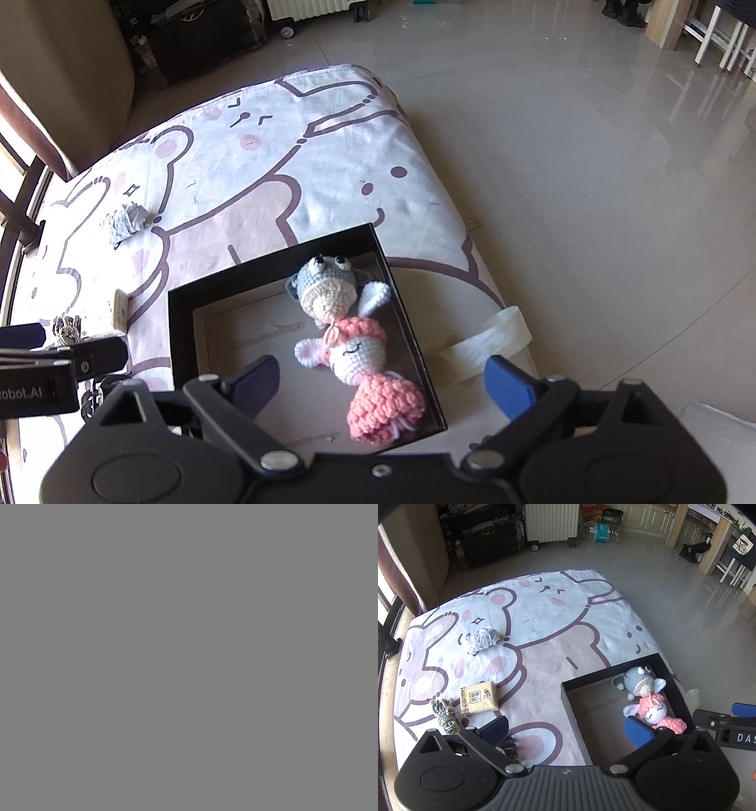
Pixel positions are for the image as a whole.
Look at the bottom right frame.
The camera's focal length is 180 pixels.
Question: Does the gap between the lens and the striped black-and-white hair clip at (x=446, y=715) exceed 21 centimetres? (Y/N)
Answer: Y

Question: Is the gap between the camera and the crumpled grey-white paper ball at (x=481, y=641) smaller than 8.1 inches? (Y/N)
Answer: N

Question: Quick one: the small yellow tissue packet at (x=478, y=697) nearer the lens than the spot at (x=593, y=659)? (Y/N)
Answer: Y

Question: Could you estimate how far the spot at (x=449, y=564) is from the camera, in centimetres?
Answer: 85.2 centimetres

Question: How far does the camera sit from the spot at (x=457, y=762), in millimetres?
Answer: 57 millimetres

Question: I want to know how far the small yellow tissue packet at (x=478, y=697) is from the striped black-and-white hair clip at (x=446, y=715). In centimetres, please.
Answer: 7.6 centimetres

